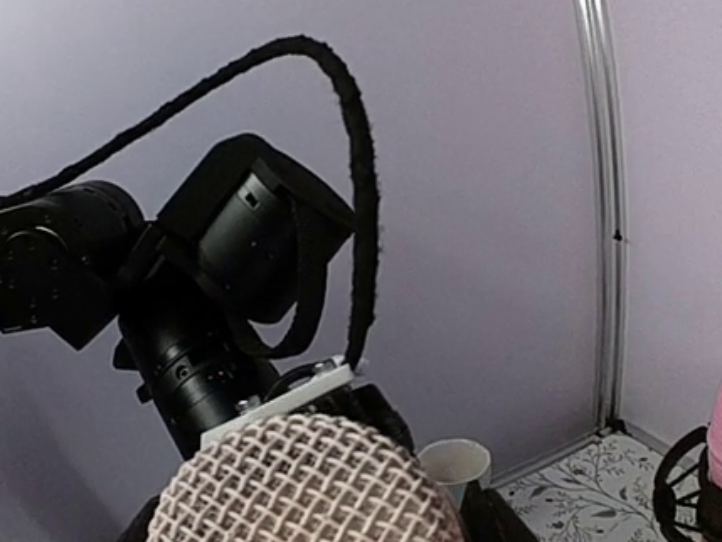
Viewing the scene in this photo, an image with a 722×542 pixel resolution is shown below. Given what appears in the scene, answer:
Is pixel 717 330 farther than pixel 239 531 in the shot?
Yes

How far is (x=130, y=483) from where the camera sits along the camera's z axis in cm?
59.7

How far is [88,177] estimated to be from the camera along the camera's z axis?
502 mm

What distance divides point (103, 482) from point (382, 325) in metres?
0.374

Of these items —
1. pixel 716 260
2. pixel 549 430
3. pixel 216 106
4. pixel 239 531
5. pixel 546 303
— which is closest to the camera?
pixel 239 531

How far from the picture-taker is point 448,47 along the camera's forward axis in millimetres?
615

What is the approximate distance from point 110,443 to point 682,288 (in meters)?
0.710

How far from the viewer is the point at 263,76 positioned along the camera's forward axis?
546mm

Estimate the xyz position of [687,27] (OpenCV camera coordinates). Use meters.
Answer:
(0.381, -0.269, 0.546)

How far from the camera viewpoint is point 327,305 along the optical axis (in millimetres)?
632

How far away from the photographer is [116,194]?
0.270 m

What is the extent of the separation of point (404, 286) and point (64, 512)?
0.487 m

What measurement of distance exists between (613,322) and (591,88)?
33.0cm

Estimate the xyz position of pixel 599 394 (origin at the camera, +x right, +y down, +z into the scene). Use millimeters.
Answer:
(367, 192, 820)

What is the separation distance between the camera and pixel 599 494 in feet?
2.118

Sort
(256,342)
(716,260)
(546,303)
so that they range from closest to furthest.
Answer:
(256,342), (716,260), (546,303)

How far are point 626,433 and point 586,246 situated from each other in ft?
0.927

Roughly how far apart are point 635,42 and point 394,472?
2.368 feet

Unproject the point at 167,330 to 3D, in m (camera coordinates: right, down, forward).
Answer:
(-0.085, 0.027, 0.243)

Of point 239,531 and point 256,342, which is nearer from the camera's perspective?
point 239,531

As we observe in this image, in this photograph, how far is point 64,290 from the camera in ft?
0.741

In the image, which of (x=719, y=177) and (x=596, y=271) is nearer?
(x=719, y=177)

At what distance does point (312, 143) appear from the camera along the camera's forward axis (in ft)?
1.905
